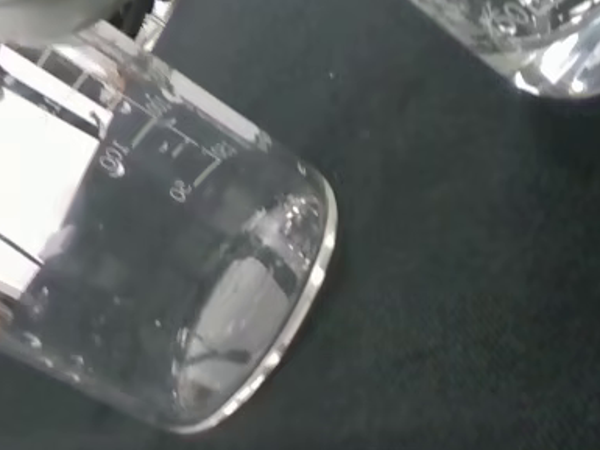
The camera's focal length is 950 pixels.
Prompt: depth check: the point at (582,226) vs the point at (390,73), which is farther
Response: The point at (390,73).

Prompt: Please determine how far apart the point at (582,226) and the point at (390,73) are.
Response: 10 cm.

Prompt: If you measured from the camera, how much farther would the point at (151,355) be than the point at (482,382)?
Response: 6 cm.

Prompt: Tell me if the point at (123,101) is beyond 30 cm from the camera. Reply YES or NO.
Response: NO.

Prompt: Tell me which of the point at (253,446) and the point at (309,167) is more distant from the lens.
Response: The point at (309,167).

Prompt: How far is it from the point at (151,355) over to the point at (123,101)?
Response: 5 cm.

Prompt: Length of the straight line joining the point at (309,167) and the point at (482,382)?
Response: 9 cm.

